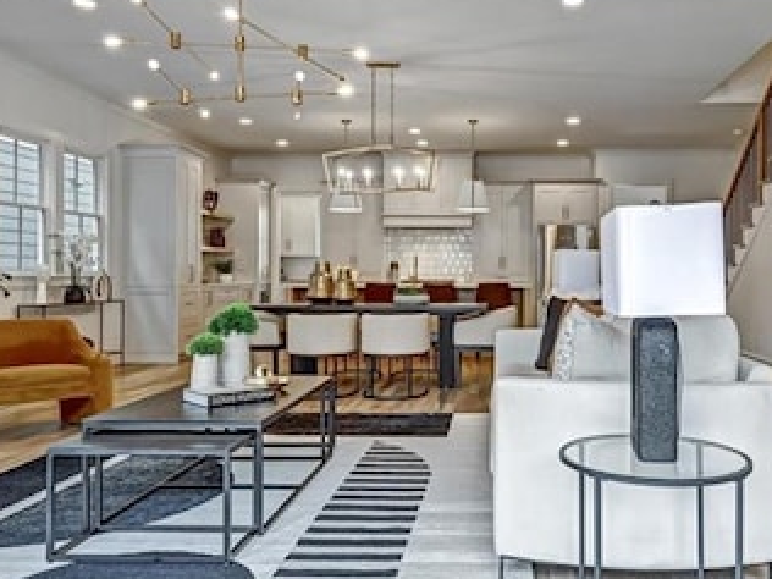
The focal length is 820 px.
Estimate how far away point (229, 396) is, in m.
3.392
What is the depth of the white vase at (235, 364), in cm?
350.6
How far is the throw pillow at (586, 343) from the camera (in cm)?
280.5
